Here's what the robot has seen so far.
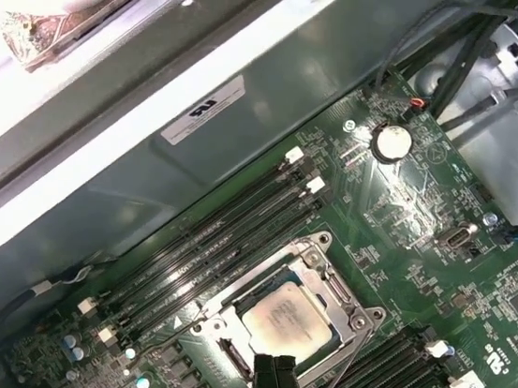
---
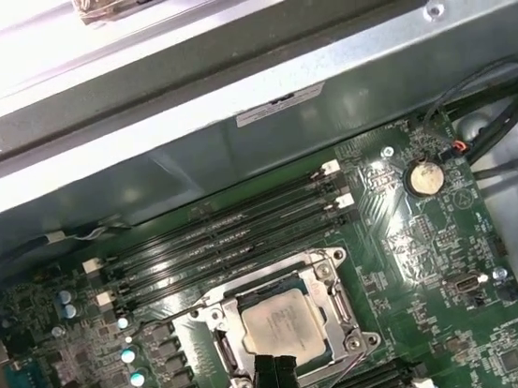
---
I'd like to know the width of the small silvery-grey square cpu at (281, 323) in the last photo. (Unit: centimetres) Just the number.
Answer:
4.7
